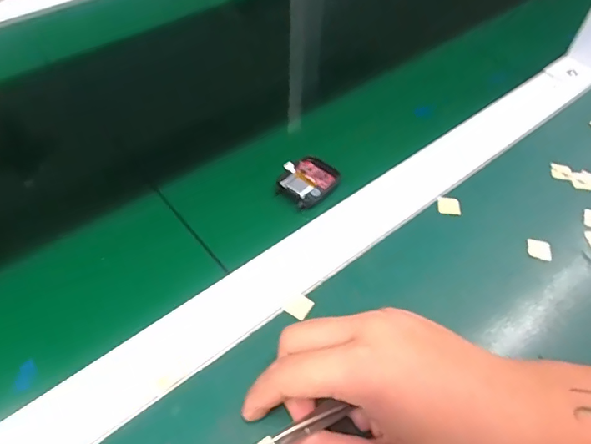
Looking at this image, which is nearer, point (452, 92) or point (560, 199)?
point (560, 199)

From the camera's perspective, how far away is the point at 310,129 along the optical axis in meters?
1.115

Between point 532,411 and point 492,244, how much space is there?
156 millimetres

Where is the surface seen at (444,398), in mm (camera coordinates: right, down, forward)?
(65, 77, 203)

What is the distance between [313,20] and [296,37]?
0.159 ft

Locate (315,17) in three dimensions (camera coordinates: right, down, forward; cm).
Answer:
(3.3, -34.7, 79.2)

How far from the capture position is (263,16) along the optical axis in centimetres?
106.3

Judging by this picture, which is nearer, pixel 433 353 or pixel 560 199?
pixel 433 353

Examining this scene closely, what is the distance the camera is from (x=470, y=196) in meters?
0.366

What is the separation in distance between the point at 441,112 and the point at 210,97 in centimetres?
69.5

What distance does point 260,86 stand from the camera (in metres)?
1.153

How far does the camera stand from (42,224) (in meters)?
1.075

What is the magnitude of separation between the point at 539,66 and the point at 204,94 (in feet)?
2.752

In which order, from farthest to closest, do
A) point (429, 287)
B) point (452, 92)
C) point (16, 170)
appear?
point (16, 170)
point (452, 92)
point (429, 287)

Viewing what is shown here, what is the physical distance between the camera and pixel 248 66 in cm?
113.1

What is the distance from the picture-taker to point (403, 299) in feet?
1.029

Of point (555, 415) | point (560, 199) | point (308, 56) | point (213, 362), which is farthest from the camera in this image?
point (308, 56)

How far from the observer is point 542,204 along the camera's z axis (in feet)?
1.188

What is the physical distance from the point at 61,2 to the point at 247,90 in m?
0.637

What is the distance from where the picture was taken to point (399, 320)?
233mm

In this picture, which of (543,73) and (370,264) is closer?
(370,264)

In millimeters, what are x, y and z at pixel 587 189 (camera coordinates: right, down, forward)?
(236, -26, 377)

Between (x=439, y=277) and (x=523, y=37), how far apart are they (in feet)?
1.020
